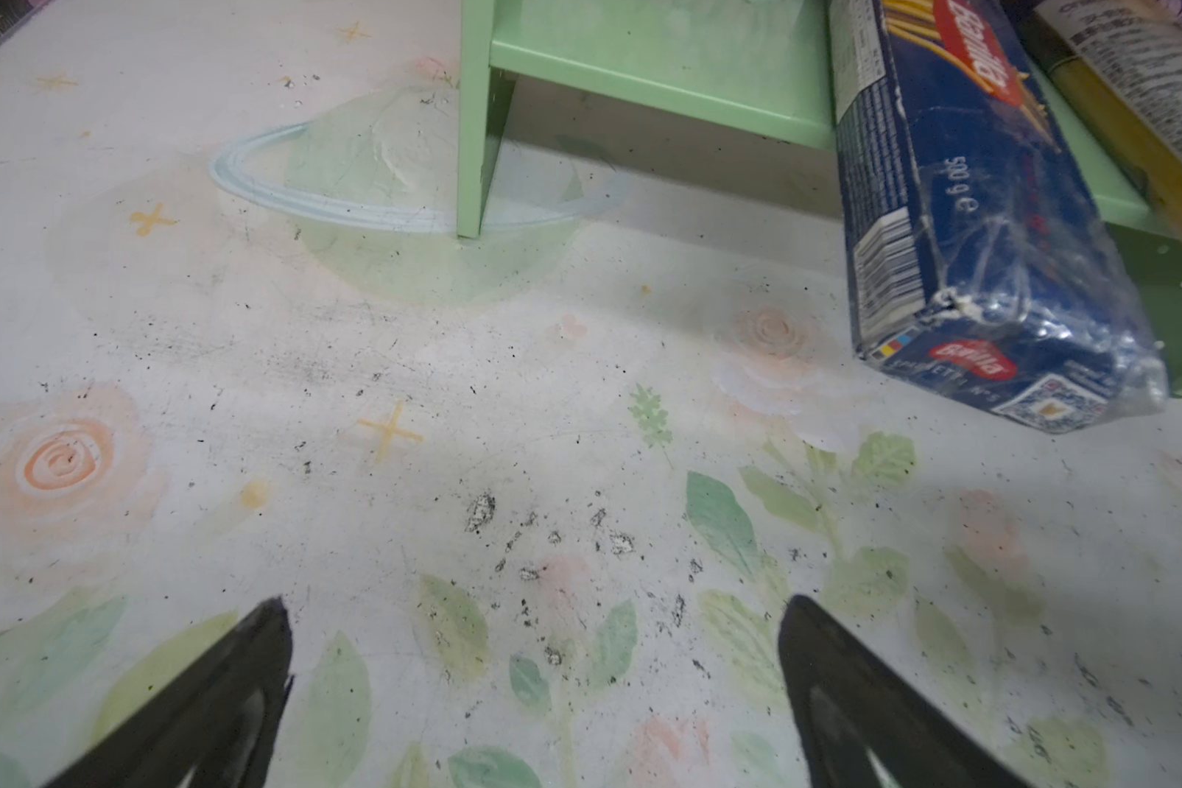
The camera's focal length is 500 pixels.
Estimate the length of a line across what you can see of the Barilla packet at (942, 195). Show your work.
True size ~ 8.7 cm
Opposite edges: (846, 241), (1063, 139)
Size in the image = sqrt((1063 - 846)**2 + (241 - 139)**2) = 240 px
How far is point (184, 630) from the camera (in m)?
0.195
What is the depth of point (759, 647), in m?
0.222
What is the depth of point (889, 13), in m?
0.213
